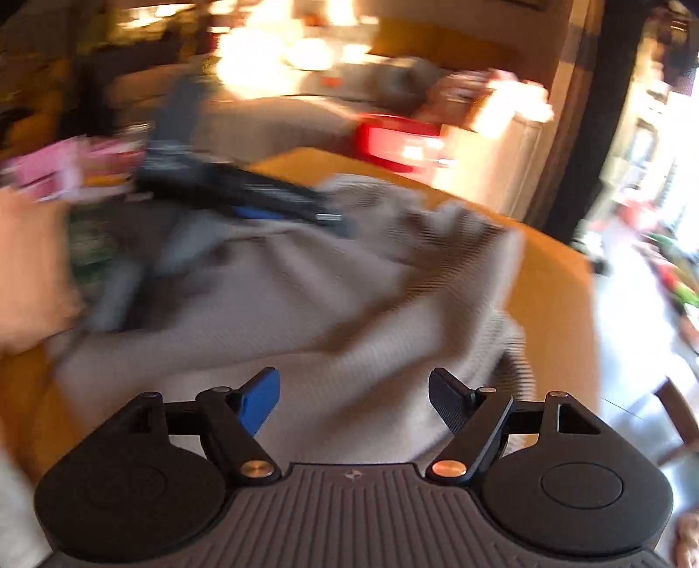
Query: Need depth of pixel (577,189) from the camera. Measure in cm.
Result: 107.7
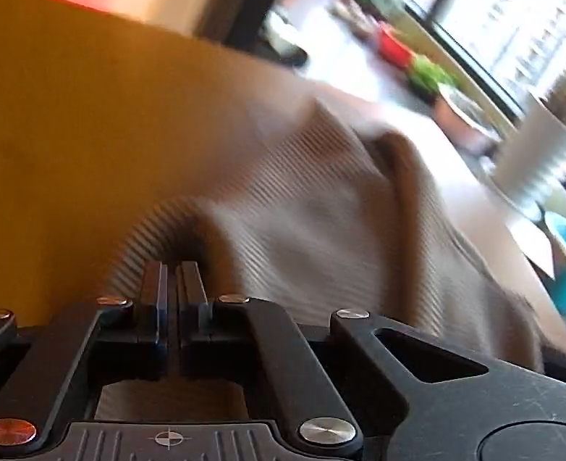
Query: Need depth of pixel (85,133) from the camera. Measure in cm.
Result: 28.4
